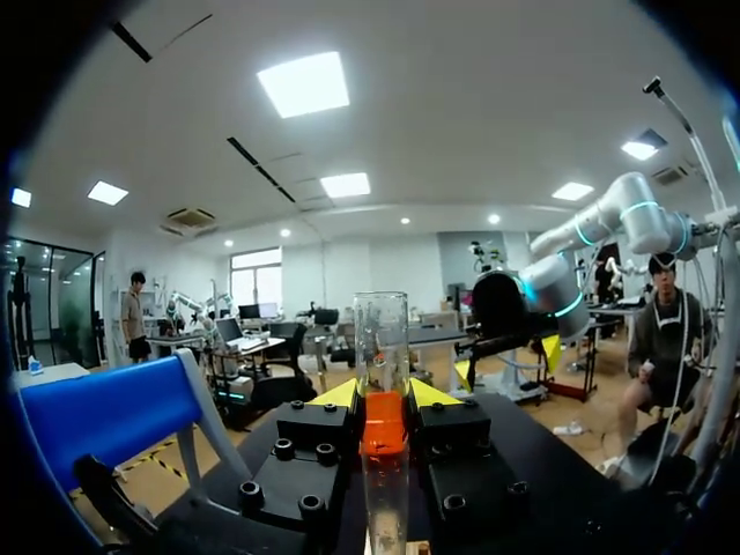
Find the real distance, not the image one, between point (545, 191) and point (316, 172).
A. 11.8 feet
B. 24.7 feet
A.
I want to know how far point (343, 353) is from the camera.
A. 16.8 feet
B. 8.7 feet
B.
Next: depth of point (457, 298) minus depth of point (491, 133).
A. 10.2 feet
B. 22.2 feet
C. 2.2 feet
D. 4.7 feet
A.
